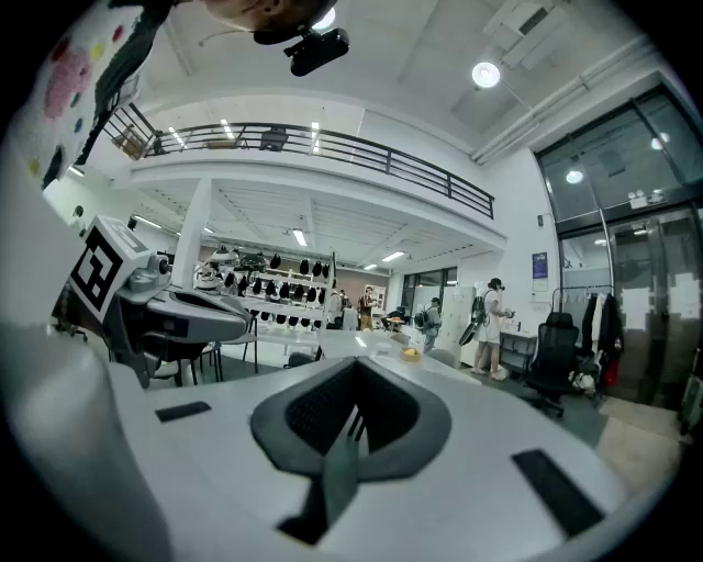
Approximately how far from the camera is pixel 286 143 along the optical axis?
2140 millimetres

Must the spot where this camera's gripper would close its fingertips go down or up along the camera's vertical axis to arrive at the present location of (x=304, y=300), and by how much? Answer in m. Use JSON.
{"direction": "down", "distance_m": 0.343}

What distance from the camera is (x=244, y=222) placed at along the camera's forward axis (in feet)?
12.060

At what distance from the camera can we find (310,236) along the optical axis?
13.888 feet

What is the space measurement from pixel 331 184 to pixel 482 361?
385.1 centimetres

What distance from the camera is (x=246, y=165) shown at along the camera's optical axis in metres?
1.798

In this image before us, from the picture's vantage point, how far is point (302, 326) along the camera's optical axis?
2590 millimetres

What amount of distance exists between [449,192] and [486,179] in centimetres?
178.0

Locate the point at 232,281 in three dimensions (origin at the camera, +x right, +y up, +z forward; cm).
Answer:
(-204.0, -9.3, 230.7)

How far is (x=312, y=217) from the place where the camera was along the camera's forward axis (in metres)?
3.076

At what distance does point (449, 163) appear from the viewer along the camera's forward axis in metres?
2.953

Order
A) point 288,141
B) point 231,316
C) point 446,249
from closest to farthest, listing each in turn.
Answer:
point 231,316
point 288,141
point 446,249

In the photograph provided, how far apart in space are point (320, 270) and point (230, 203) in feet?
8.529

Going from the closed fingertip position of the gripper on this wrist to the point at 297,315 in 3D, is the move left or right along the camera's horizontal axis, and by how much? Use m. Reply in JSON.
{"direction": "left", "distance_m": 0.752}

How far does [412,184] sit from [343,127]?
180.1 cm

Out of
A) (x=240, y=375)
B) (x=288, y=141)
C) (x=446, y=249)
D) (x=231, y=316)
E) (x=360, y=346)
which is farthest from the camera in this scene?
(x=446, y=249)

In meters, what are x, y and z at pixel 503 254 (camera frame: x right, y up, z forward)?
(2.966, 0.444, 2.719)

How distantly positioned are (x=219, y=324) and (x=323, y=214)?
3411 mm

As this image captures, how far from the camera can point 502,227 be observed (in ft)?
8.730

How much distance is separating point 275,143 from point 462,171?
386.9 cm

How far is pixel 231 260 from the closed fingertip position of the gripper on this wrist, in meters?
2.467

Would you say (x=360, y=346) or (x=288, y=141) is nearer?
(x=360, y=346)

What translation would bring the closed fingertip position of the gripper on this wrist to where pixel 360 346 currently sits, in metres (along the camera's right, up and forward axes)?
(0.027, -0.452, 1.021)

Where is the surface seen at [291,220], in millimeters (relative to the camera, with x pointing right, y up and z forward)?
(-1548, 1303, 3595)

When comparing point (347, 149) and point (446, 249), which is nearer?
point (347, 149)

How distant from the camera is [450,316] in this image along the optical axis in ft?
11.338

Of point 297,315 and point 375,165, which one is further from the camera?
point 375,165
